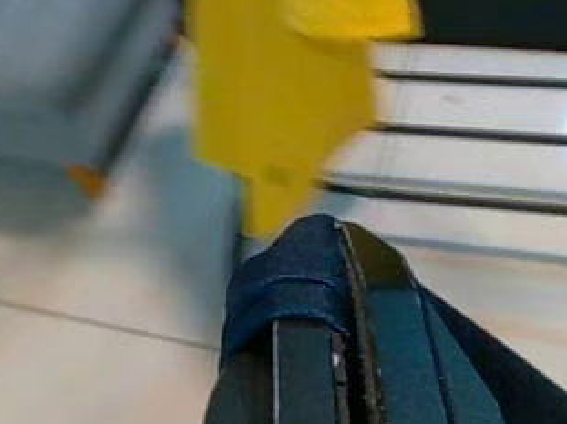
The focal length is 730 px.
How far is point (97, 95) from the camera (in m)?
0.990
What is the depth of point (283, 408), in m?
0.069
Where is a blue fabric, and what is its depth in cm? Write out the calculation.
Location: (298, 281)
Edges: (227, 300), (348, 270)
Size in the image = √((348 - 227)² + (300 - 270)²) = 125 px
Actual size ≈ 1.5 cm
Distance from the camera = focal length × actual size / size in the image = 730 × 1.5 / 125 = 8.8 cm
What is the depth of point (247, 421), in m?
0.070
